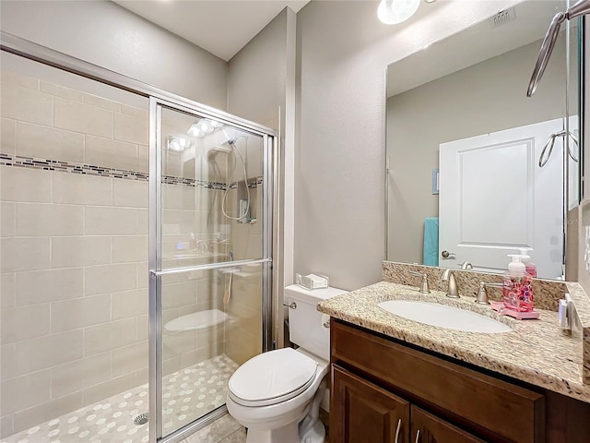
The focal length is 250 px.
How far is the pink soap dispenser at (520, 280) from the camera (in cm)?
90.8
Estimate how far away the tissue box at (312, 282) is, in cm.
163.0
